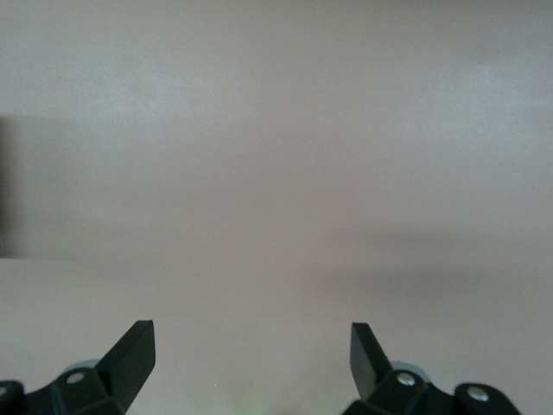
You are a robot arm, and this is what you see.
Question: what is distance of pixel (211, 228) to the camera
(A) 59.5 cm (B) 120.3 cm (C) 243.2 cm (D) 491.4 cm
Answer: (A) 59.5 cm

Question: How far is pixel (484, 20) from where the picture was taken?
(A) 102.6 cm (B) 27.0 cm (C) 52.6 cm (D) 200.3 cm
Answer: (C) 52.6 cm

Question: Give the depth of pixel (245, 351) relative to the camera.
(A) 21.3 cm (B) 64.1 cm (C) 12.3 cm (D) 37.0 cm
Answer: (B) 64.1 cm

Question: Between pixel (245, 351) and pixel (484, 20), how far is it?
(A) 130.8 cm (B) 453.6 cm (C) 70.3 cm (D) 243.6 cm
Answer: (C) 70.3 cm

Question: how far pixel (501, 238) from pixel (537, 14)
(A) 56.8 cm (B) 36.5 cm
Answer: (B) 36.5 cm

